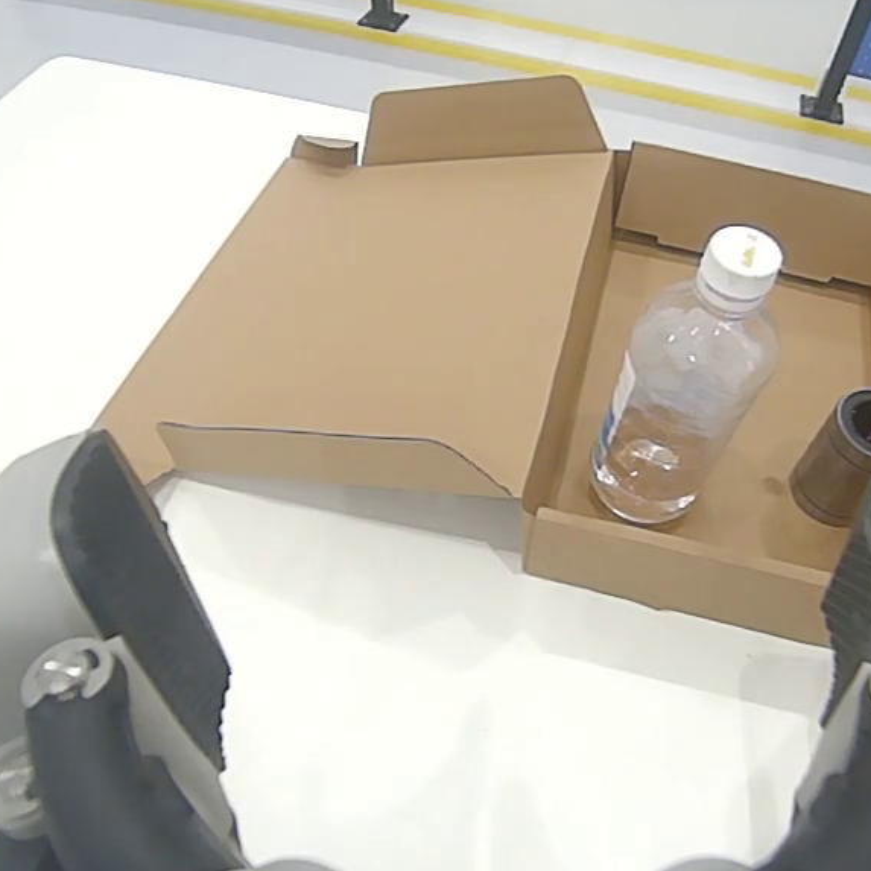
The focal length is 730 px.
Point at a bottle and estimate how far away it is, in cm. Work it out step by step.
Pixel: (699, 362)
Opposite edges: (631, 338), (746, 408)
Size in the image = sqrt((746 - 631)^2 + (408 - 338)^2) = 135 px
Actual size: about 6.1 cm
Distance from the camera = focal length * actual size / size in the image = 730 * 6.1 / 135 = 33.0 cm
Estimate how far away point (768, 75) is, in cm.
223.5
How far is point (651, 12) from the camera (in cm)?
218.1
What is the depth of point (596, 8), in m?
2.219
